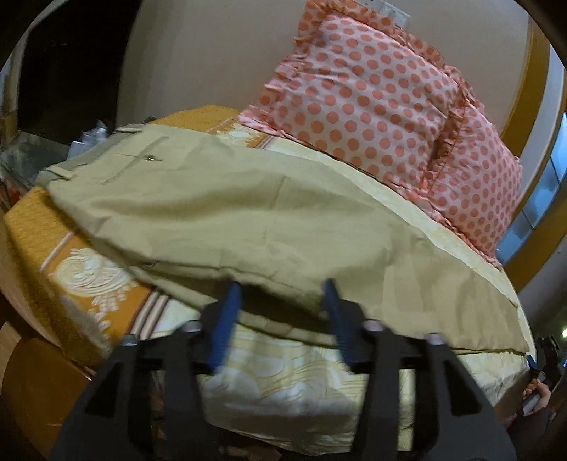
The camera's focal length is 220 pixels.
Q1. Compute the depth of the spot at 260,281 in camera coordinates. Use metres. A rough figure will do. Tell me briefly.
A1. It's roughly 0.13 m from the lens.

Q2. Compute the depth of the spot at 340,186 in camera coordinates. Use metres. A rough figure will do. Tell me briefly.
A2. It's roughly 0.29 m from the lens.

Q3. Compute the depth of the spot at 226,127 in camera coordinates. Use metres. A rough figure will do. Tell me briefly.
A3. It's roughly 0.39 m from the lens.

